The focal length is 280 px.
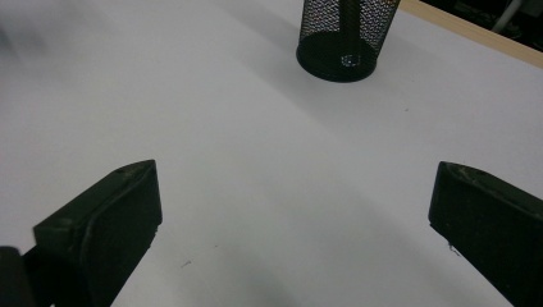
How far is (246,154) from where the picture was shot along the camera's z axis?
0.213m

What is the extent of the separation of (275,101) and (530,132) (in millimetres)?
220

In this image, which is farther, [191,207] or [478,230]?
[191,207]

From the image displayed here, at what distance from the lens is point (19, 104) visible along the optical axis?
23.6 centimetres

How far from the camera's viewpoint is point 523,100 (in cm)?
25.9

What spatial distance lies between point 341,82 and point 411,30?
145 mm

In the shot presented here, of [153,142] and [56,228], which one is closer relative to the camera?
[56,228]

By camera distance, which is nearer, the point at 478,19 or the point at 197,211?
the point at 197,211

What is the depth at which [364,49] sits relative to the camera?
0.258m

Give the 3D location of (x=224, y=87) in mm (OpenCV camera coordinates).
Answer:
(-43, -61, 259)

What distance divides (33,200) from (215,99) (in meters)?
0.149

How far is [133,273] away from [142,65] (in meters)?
0.200

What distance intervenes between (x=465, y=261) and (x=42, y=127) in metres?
0.319

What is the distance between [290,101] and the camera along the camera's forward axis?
25.0cm

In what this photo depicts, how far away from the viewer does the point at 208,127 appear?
0.228 metres

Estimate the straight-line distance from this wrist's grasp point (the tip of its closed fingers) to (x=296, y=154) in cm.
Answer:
10.3

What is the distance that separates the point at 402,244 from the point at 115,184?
0.552ft

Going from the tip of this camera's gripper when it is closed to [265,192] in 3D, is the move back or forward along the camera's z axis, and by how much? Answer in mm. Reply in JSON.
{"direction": "forward", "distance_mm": 81}

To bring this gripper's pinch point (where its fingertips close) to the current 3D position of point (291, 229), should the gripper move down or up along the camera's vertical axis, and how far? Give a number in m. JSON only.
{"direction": "down", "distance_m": 0.043}

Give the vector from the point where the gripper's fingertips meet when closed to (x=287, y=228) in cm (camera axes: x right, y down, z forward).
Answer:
(0.2, 4.2, 6.6)

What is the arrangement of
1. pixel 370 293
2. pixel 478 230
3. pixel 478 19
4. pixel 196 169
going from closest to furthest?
pixel 478 230 → pixel 370 293 → pixel 196 169 → pixel 478 19

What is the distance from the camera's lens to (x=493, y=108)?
25.3 centimetres

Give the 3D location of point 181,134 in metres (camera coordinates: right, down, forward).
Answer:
(-0.072, -0.014, 0.222)

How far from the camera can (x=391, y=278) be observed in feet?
0.532

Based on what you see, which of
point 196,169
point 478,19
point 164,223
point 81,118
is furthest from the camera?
point 478,19

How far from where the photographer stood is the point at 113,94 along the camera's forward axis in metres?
0.248

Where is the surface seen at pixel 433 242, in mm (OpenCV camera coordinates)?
(103, 57, 176)
